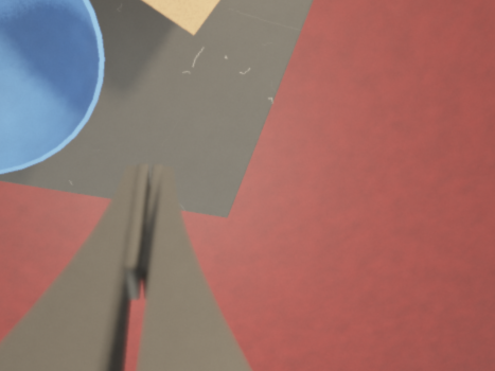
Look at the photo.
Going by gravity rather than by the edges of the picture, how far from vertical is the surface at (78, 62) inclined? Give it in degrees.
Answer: 36°
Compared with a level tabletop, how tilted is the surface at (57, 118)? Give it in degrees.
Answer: 64°
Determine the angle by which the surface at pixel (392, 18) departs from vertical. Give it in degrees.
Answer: 90°
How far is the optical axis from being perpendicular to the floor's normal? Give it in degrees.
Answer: 53°
